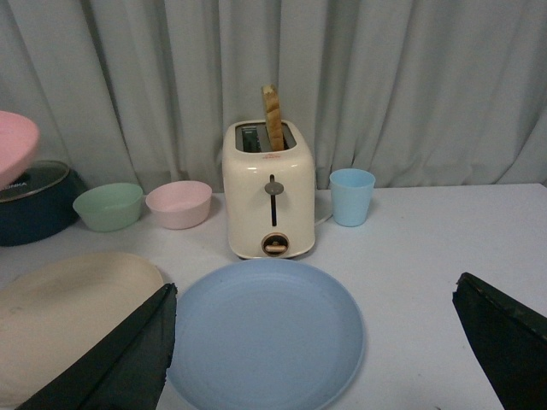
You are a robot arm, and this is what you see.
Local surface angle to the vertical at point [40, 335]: 89 deg
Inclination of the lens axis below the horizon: 29 deg
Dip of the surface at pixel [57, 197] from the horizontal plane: 90 deg
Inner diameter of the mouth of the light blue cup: 2.9 inches
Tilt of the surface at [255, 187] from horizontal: 85 deg
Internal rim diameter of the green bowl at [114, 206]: 4.2 inches
